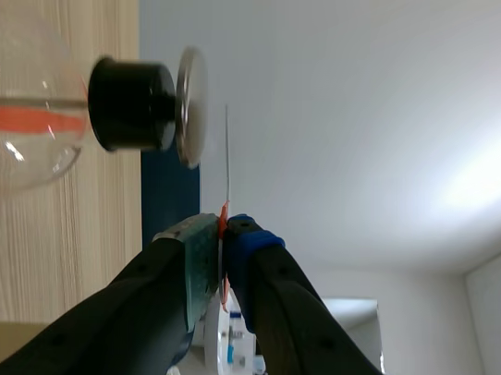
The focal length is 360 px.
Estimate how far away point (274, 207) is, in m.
1.93
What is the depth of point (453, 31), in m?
1.00
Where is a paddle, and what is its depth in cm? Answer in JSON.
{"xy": [226, 157], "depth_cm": 156.3}
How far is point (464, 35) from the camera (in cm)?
100.5
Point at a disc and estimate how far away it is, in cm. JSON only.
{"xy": [189, 105], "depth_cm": 13.5}
